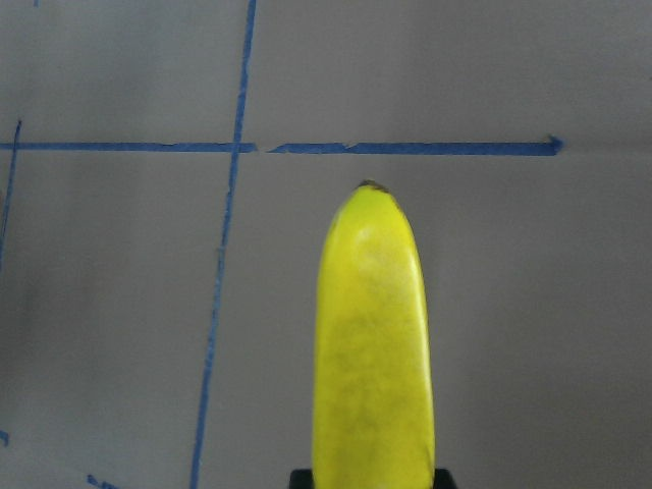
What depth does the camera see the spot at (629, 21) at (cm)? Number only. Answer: 34
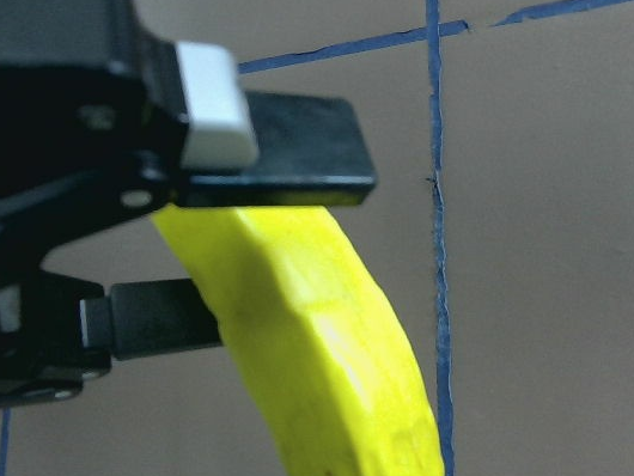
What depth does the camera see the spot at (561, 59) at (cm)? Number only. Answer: 36
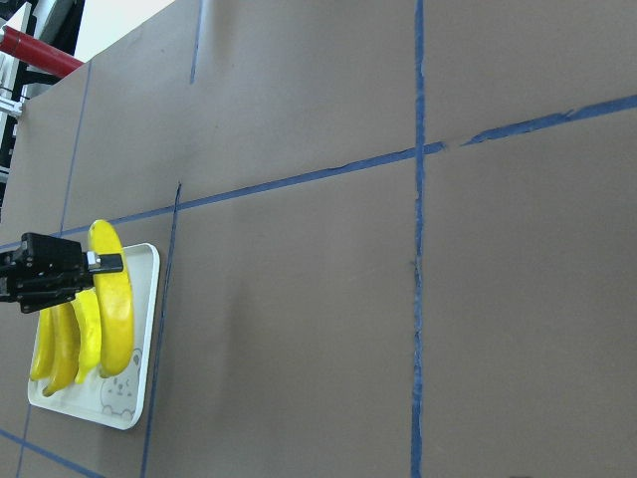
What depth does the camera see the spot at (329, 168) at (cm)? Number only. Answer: 52
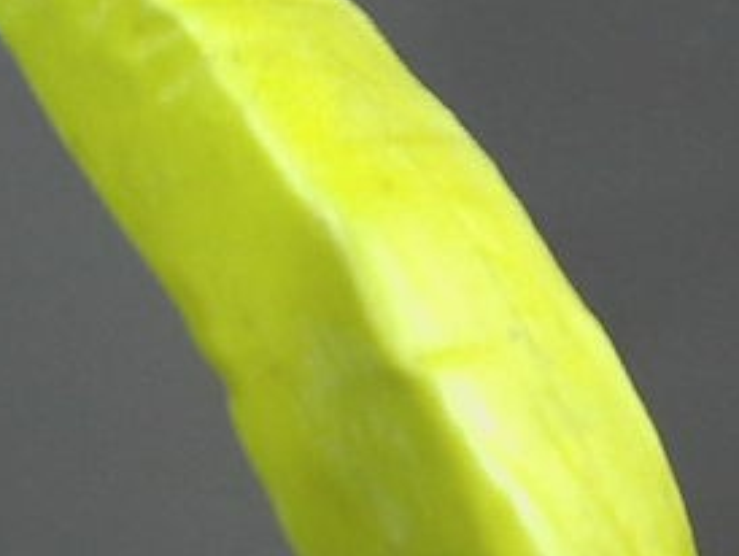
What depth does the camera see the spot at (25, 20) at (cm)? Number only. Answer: 14
